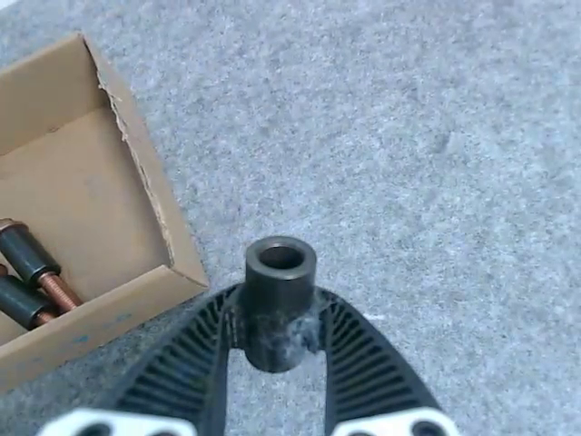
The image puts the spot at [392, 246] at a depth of 0.218 m.
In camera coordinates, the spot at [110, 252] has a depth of 0.236 m.
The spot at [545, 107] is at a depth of 0.232 m.
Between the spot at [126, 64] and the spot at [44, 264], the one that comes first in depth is the spot at [44, 264].
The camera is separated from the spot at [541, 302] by 0.199 m.
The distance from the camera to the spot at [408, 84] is 0.249 m.
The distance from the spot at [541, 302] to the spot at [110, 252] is 0.230 m.
